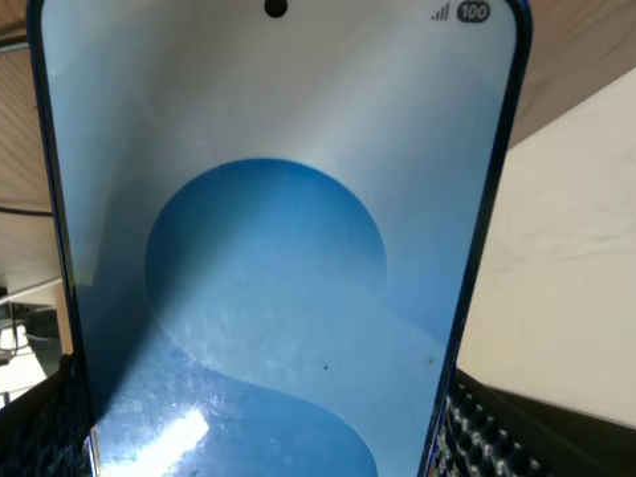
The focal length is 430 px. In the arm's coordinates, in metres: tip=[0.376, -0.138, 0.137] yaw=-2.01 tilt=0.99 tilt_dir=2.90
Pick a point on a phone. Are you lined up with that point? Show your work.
Phone: at (276, 131)
Going straight down, the gripper lands at: (258, 391)
Error right in the picture ≈ 0.016 m
Error up in the picture ≈ 0.033 m
Picture right, in the arm's axes = (cos(yaw), sin(yaw)) = (cos(-2.01), sin(-2.01)) = (-0.425, -0.905)
Picture up, in the arm's axes = (-sin(yaw), cos(yaw)) = (0.905, -0.425)
Move = error right × picture right + error up × picture up = 0.016 × (-0.425, -0.905) + 0.033 × (0.905, -0.425) = (0.023, -0.029) m
Target = tip + move = (0.376, -0.138) + (0.023, -0.029) = (0.399, -0.167) m
Length of the move = √(0.023² + (-0.029)²) = 0.037 m
Lined up (within 0.02 m)? 0.037 ≥ 0.02, so no
